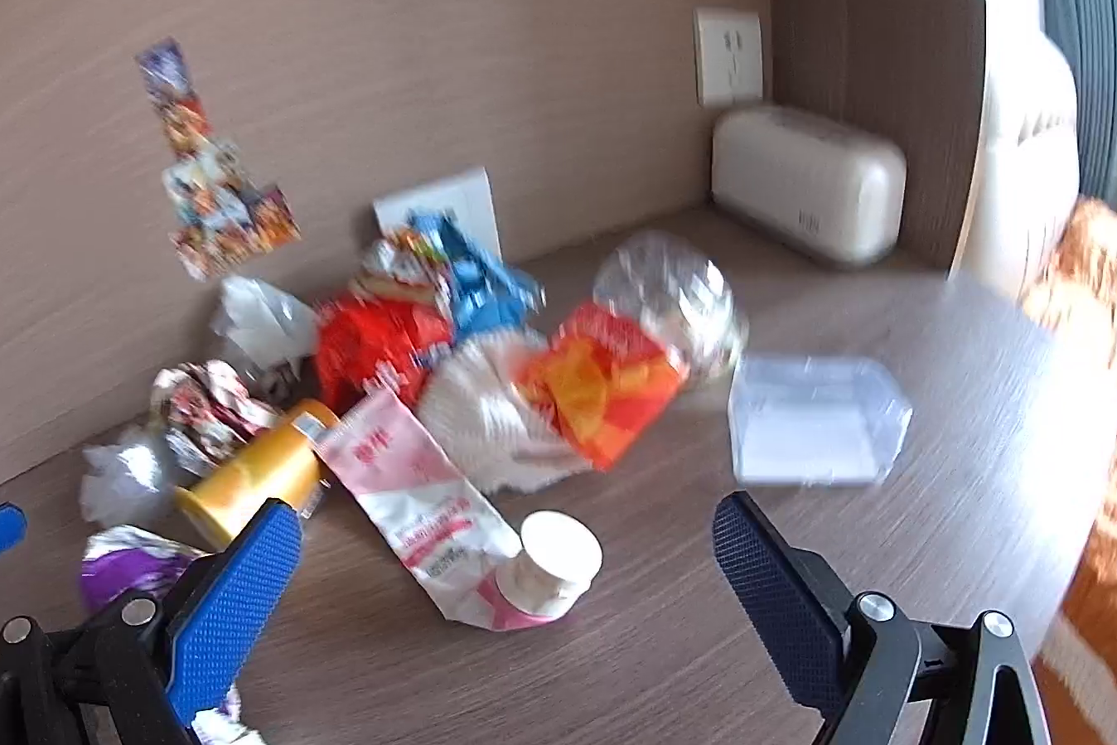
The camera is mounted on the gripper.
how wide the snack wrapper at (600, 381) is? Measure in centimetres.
~6 centimetres
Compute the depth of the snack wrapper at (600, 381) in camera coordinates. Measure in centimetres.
~21 centimetres
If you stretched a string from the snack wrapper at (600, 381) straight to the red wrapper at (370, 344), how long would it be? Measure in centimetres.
~11 centimetres
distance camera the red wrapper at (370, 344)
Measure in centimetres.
~25 centimetres
